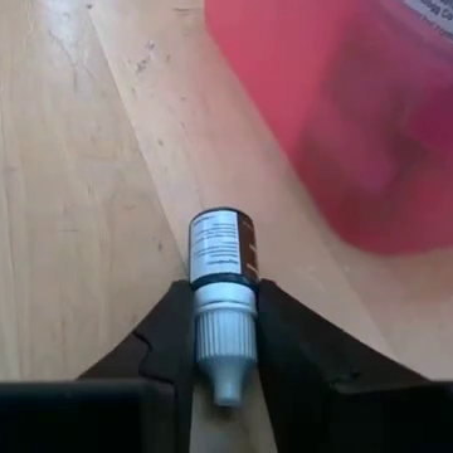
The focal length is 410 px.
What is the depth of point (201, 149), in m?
0.13
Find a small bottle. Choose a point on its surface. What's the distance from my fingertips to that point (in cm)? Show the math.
Where the fingertips would meet: pixel (220, 297), depth ≈ 10.9 cm
Small bottle: pixel (224, 276), depth ≈ 9.4 cm
Forward = object depth − fingertip depth = 9.4 − 10.9 = -1.5 cm
Right of the fingertips ≈ 0.0 cm
Down from the fingertips ≈ -0.7 cm
Distance = √(forward² + right² + down²) = √((-1.5)² + 0.0² + (-0.7)²) = 1.7 cm
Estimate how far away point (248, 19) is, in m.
0.14
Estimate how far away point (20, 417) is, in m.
0.04
